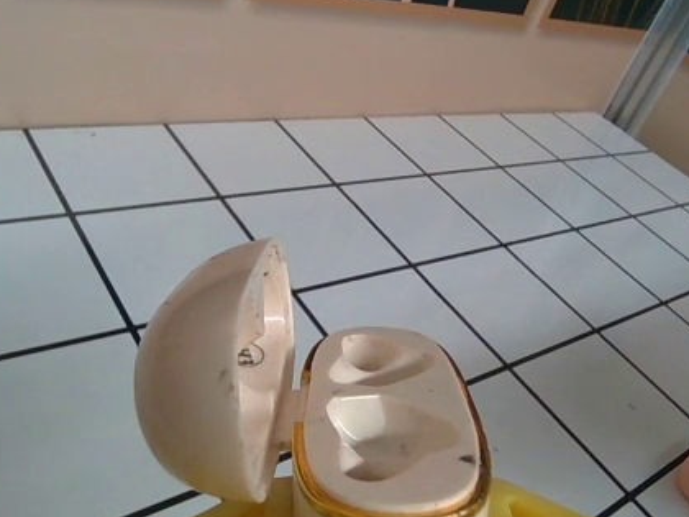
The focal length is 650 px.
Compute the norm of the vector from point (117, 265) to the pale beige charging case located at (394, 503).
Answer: 33.9 cm
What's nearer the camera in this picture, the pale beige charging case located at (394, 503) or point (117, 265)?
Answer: The pale beige charging case located at (394, 503)
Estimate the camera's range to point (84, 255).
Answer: 37.2 cm
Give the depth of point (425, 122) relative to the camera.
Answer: 66.3 cm
